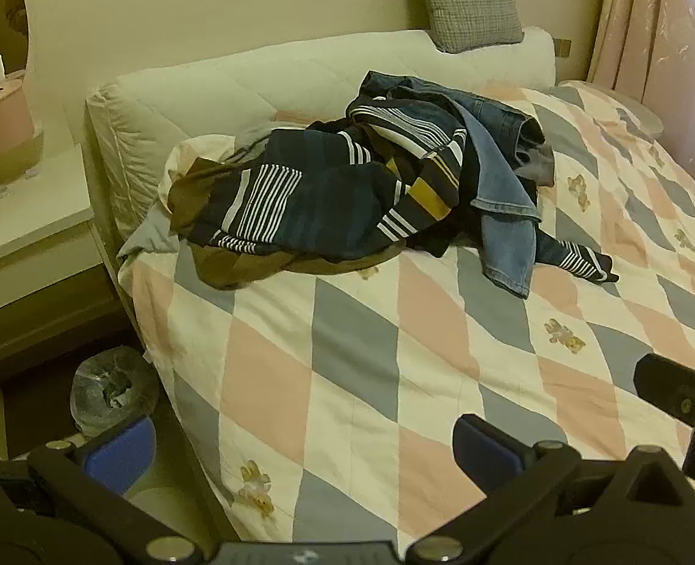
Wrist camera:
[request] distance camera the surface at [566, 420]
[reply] 22.7 in
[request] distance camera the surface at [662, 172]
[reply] 42.1 in
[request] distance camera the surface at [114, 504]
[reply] 2.5 in
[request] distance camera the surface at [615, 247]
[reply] 34.1 in
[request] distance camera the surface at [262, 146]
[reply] 30.0 in
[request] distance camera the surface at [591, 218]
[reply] 34.4 in
